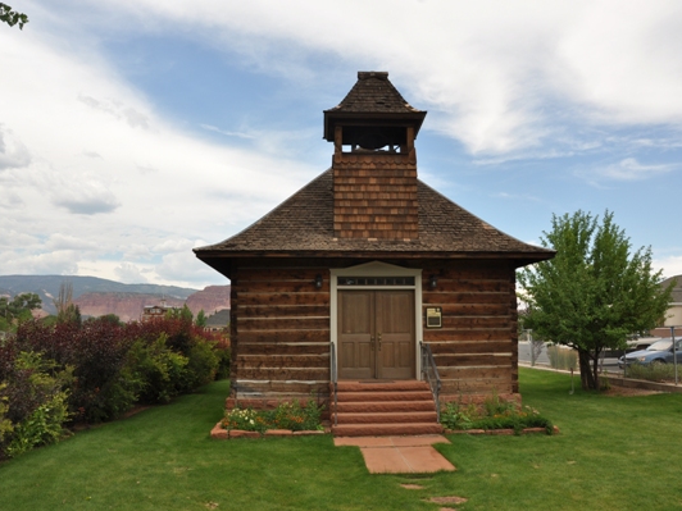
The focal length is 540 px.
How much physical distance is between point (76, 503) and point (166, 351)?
9.20 m

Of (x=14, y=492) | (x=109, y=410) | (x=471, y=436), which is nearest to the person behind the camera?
(x=14, y=492)

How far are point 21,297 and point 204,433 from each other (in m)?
73.3

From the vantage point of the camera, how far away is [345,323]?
12337mm

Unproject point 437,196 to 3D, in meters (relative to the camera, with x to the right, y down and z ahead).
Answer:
(2.64, -1.61, 14.74)

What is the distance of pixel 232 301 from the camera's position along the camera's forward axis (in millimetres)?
12094

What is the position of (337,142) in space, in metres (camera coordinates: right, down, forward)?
(-0.08, -2.82, 13.54)

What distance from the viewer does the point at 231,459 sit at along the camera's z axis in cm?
886

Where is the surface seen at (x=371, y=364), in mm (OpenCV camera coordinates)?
(689, 2484, 12356)

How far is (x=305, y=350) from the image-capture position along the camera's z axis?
39.5 feet

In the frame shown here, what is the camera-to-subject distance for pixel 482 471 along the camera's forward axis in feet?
26.5

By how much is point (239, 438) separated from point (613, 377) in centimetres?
1442

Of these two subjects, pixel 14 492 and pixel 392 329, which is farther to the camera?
pixel 392 329

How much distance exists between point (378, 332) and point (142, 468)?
19.0ft

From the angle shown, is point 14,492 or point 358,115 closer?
point 14,492

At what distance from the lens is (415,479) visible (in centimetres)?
787

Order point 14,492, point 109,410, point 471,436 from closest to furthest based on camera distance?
1. point 14,492
2. point 471,436
3. point 109,410

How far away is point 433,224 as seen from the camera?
13.4m

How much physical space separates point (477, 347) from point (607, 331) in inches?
222

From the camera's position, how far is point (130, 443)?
1010cm

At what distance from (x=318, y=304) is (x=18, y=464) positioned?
20.3 feet

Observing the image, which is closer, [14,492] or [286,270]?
[14,492]

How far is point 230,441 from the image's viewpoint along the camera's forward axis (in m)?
10.2
